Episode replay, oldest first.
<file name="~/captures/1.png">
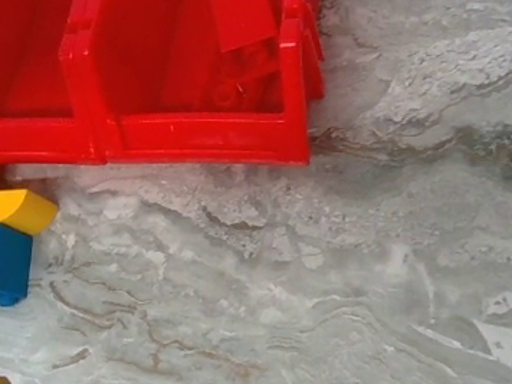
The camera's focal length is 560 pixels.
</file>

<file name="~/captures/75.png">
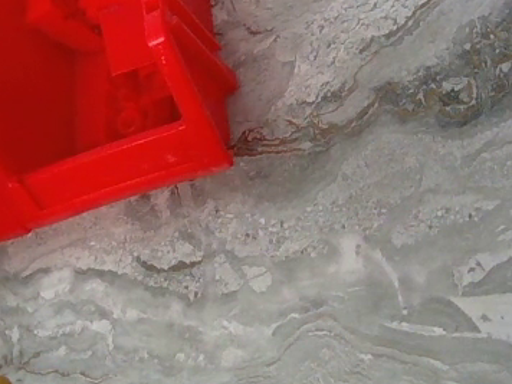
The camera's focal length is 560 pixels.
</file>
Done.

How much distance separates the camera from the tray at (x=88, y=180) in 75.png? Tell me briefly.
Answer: 10.8 in, roughly.
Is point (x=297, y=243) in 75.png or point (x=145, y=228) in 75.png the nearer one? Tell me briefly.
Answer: Pretty sure it's point (x=297, y=243) in 75.png.
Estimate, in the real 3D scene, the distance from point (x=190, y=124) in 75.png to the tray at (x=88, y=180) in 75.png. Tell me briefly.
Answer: approx 2.4 in
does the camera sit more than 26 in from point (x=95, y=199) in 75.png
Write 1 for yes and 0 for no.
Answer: 0
